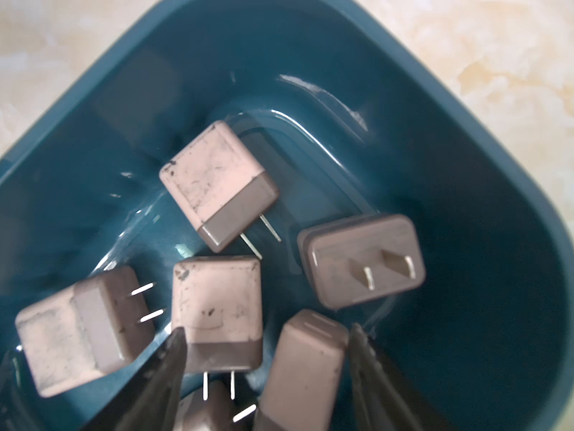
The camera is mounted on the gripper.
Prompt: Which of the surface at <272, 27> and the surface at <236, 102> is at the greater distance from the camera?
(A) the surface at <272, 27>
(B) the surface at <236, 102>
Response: B

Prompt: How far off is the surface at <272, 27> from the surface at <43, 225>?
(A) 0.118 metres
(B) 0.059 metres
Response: A

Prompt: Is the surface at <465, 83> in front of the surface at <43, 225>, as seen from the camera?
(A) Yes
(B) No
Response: B

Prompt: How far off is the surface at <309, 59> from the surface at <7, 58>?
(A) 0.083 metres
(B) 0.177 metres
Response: B

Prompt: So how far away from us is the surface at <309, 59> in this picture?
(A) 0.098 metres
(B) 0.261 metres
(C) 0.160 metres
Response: A

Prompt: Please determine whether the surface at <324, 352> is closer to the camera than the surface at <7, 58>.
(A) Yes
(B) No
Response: A

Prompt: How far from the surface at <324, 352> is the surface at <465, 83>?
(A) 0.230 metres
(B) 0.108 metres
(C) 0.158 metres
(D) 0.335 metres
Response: C

